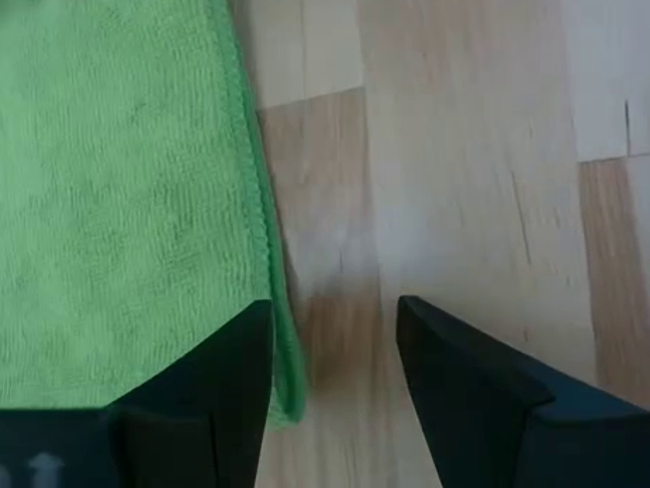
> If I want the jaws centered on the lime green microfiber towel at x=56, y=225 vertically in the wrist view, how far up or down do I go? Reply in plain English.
Aligning the fingers with the lime green microfiber towel, as seen in the wrist camera, takes a vertical move of 10 millimeters up.
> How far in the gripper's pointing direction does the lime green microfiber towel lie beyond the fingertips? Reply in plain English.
Looking down the gripper's axis, the fingertips are behind the lime green microfiber towel by 42 millimeters.
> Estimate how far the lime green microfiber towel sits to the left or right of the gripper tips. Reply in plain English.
The sideways correction needed to align the end effector with the lime green microfiber towel is 85 millimeters to the left.
